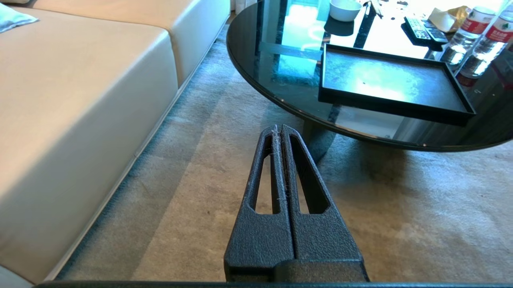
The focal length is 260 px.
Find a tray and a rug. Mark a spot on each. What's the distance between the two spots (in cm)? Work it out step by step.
Tray: pixel (392, 84), depth ~ 68.5 cm
Rug: pixel (425, 202), depth ~ 96.6 cm
Gap in the image plane ~ 45.1 cm
Depth gap = 96.6 - 68.5 = 28.1 cm
Straight-line distance = sqrt(gap in the image plane**2 + depth gap**2) = sqrt(45.1**2 + 28.1**2) = 53.1 cm
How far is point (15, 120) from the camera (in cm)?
54.3
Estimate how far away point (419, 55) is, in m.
0.833
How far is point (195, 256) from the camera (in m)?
0.809
